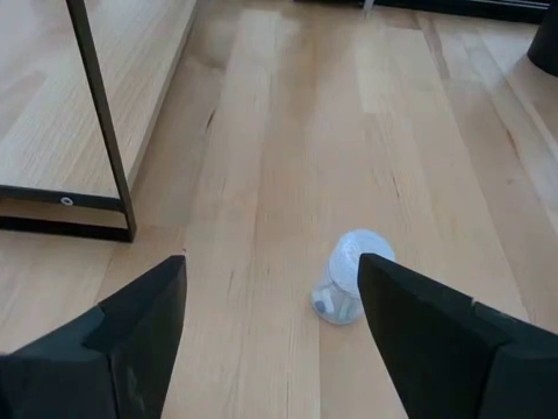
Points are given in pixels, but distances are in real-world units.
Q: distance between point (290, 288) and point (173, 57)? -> 22.2 cm.
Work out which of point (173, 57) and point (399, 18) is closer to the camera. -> Point (173, 57).
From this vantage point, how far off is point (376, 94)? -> 40.4 cm.
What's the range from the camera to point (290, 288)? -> 25.2 cm.
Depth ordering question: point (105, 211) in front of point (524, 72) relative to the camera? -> Yes.
